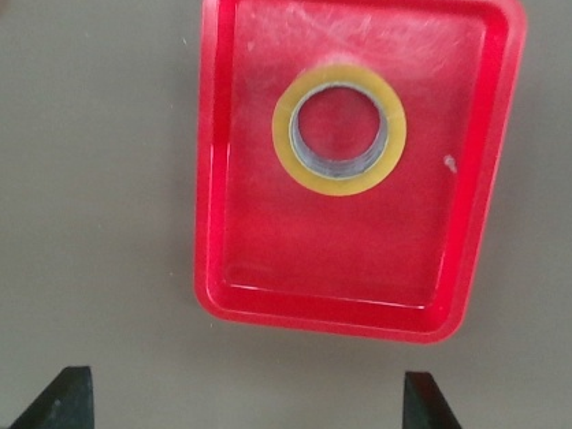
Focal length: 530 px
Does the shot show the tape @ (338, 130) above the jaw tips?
Yes.
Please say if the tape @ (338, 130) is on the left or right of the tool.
Right.
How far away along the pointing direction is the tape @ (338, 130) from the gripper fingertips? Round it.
34 cm.
